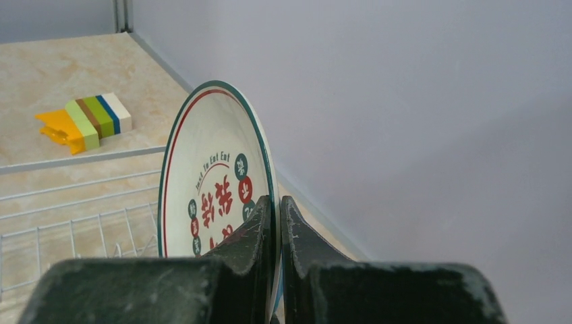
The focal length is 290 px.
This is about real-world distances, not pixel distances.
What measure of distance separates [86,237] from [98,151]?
0.14 metres

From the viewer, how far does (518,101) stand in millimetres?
305

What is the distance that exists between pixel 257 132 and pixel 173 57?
1.905 feet

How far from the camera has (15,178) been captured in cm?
37.6

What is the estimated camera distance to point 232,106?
185 millimetres

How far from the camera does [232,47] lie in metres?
0.52

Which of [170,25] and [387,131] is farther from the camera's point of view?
[170,25]

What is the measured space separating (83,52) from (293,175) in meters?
0.48

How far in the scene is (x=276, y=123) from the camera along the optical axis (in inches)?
20.70

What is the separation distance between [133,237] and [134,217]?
1.16 inches

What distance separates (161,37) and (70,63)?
18.5 centimetres

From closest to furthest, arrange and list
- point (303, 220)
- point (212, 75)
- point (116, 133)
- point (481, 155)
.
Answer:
point (303, 220) < point (481, 155) < point (116, 133) < point (212, 75)

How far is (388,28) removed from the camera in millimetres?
356

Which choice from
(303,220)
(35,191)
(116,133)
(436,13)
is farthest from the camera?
(116,133)

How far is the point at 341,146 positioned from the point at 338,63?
12.5cm

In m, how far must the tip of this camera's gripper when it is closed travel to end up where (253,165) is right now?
0.04

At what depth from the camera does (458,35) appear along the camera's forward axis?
316 millimetres

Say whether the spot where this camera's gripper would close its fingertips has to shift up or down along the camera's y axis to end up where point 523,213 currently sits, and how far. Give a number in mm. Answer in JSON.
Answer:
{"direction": "down", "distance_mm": 38}

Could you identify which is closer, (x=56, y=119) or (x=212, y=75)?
(x=56, y=119)

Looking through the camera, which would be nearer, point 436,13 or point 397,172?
point 436,13

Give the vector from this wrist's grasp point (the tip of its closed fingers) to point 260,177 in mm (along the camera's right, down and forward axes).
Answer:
(-11, -13, 19)

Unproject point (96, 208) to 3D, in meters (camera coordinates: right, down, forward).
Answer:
(-0.255, 0.060, 0.388)

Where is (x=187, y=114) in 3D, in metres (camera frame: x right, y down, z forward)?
(-0.078, -0.039, 0.229)

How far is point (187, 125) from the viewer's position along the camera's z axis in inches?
9.09

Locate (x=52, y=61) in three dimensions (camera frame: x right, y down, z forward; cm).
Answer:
(-42.9, -18.7, 52.9)

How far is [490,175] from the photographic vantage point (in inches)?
13.65

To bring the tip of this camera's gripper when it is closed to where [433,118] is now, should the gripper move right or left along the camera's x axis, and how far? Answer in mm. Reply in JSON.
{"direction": "right", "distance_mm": 188}
